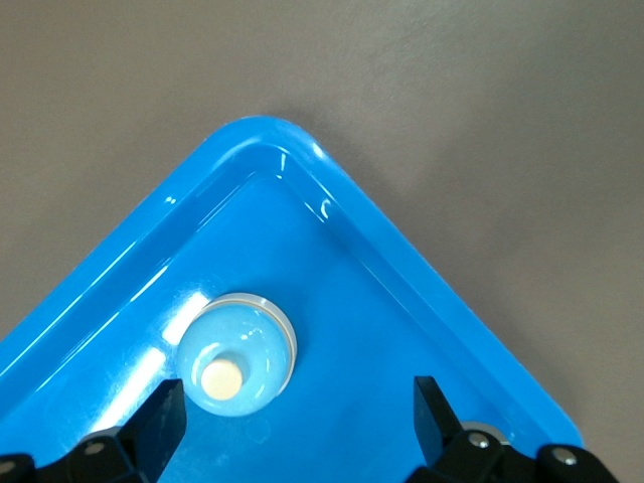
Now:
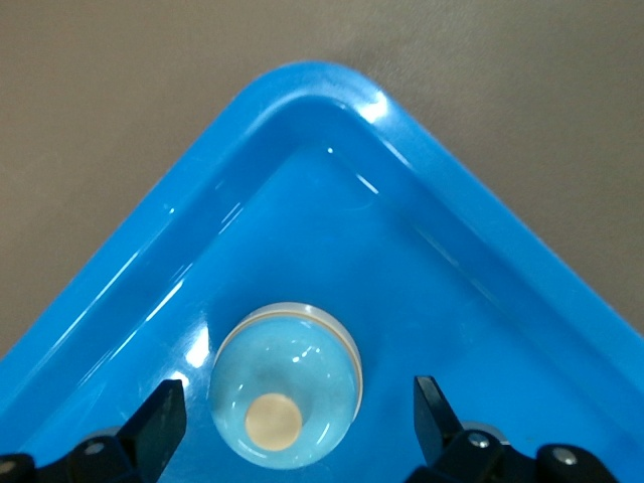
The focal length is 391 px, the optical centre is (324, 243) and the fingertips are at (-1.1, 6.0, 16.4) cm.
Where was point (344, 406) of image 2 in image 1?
[277, 372]
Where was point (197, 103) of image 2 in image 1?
[180, 131]
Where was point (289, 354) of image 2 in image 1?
[239, 332]
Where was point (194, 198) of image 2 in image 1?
[177, 208]
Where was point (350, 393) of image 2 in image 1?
[282, 364]
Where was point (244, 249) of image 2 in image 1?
[212, 249]
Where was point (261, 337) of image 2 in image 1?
[219, 318]
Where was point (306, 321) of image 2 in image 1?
[255, 309]
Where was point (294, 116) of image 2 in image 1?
[252, 154]
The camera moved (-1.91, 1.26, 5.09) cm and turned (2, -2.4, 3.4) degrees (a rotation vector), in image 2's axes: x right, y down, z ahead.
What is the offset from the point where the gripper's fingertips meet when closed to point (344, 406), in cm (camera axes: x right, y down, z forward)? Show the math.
Match in image 1: (277, 372)
Lens distortion: small
Without the rotation = (277, 372) rotated by (-2, 2.4, -3.4) degrees = (301, 389)
Shift in x = 301 - 344 = -43 px
Pixels from centre = 301 - 324 = -23 px
Depth = (focal length · move right - pixels from centre · move ahead) / shift = (391 · (-1.91) - (-23) · 5.09) / (-43) = (-746.81 - (-117.07)) / (-43) = -629.74 / (-43) = 14.6 cm
Right of the camera = (x - centre x) · depth / focal length = (344 - 324) · 14.6 / 391 = 0.7 cm
Down from the camera = (y - centre y) · depth / focal length = (406 - 243) · 14.6 / 391 = 6.1 cm
From the fingertips = (right, down, depth) - fingertips = (0.7, 6.1, 14.6) - (-1.1, 6.0, 16.4) = (1.8, 0.1, -1.8) cm
Would the fingertips close on that exact spot? yes
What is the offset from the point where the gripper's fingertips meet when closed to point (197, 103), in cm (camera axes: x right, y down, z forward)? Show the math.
Match in image 1: (180, 131)
Lens distortion: small
Without the rotation = (180, 131) rotated by (-2, 2.4, -3.4) degrees = (194, 155)
Shift in y = 155 - 103 = 52 px
Pixels from centre = 155 - 243 = -88 px
Depth = (focal length · move down - pixels from centre · move ahead) / shift = (391 · 1.26 - (-88) · 5.09) / 52 = (492.66 - (-447.92)) / 52 = 940.58 / 52 = 18.1 cm
Right of the camera = (x - centre x) · depth / focal length = (197 - 324) · 18.1 / 391 = -5.9 cm
Down from the camera = (y - centre y) · depth / focal length = (103 - 243) · 18.1 / 391 = -6.5 cm
From the fingertips = (right, down, depth) - fingertips = (-5.9, -6.5, 18.1) - (-1.1, 6.0, 16.4) = (-4.8, -12.5, 1.7) cm
Would the fingertips close on that exact spot? no
